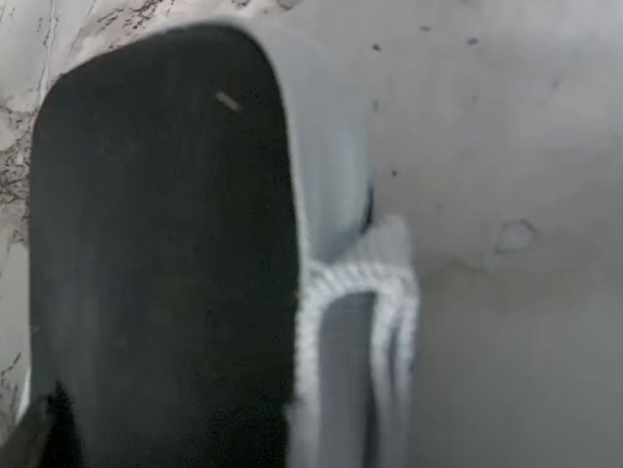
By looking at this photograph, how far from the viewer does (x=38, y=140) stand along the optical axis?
8.9 cm

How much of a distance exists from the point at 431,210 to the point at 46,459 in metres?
0.071

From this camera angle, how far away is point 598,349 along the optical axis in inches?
3.49

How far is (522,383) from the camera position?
93 millimetres

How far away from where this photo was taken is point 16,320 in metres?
0.180

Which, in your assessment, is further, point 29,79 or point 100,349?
point 29,79

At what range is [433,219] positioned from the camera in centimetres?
10.3

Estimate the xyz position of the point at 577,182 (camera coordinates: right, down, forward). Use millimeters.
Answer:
(37, -8, 91)

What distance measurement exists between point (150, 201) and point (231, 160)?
0.015 m

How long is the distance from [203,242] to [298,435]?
0.86 inches

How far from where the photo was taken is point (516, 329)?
9.4cm

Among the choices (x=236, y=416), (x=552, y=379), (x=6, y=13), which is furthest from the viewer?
(x=6, y=13)

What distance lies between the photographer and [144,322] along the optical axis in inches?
2.97

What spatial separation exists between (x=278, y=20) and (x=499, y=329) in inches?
2.95

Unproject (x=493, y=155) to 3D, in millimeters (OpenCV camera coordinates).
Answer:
(28, -13, 98)

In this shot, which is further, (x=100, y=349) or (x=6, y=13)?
(x=6, y=13)

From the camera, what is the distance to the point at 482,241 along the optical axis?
0.098 metres

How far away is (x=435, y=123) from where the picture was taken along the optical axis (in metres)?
0.104

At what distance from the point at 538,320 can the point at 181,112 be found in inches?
2.28

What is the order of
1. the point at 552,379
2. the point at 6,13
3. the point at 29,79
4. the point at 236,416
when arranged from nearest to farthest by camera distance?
the point at 236,416
the point at 552,379
the point at 29,79
the point at 6,13

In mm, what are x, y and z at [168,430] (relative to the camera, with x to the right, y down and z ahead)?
(-19, 23, 74)

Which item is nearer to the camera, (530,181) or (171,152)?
(171,152)
